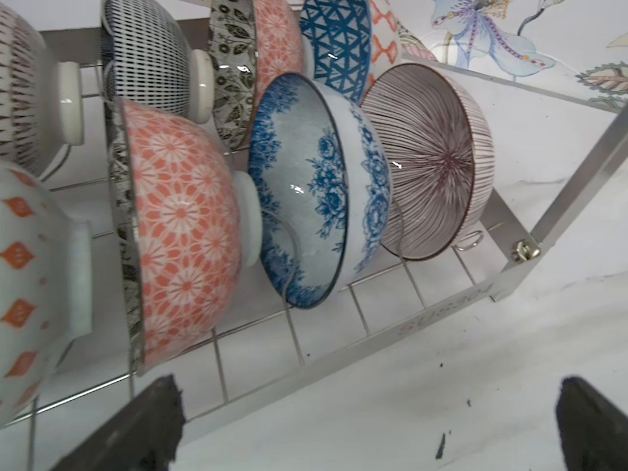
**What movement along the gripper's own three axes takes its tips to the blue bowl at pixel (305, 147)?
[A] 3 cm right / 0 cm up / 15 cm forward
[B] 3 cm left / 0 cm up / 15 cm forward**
[B]

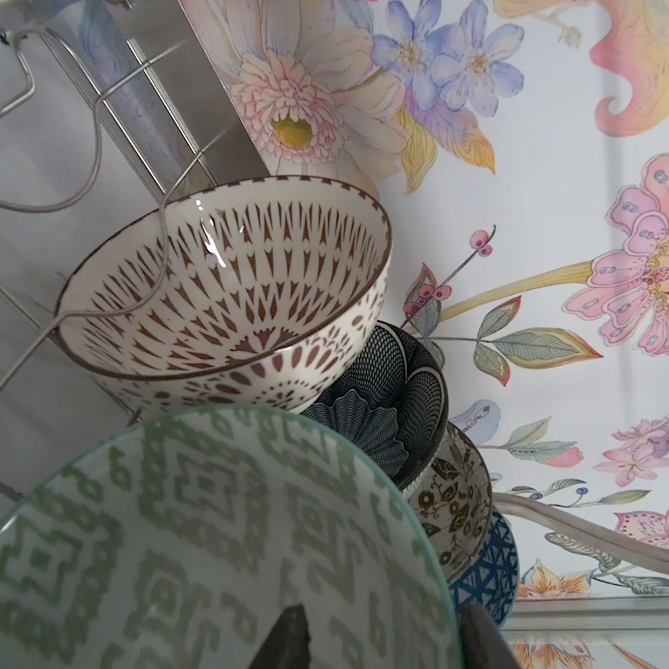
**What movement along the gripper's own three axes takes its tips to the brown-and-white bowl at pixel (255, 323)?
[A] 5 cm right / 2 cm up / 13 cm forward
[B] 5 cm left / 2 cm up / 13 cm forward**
[B]

